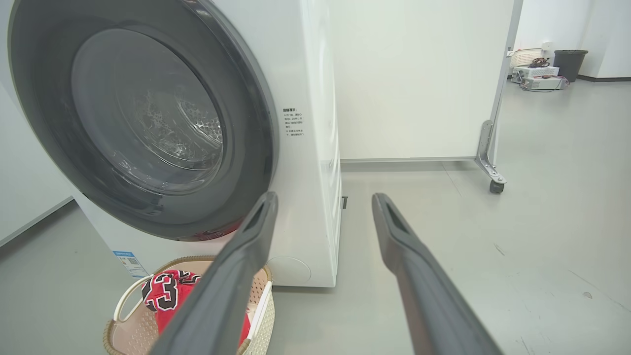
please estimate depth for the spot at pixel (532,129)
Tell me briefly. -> About 128.5 centimetres.
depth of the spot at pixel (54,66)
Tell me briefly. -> Roughly 36.1 centimetres from the viewpoint.
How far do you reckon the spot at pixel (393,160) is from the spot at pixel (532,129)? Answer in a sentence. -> That's roughly 92.6 centimetres.
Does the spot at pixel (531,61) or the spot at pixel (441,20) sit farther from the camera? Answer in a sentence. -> That's the spot at pixel (531,61).
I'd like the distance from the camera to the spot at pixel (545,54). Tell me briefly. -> 224.6 centimetres.
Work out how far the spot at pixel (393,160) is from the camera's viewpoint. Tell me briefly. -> Looks like 102.0 centimetres.
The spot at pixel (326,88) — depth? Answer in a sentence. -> The spot at pixel (326,88) sits about 45.6 centimetres away.
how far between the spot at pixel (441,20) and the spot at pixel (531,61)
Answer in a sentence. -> I'd say 238.5 centimetres.
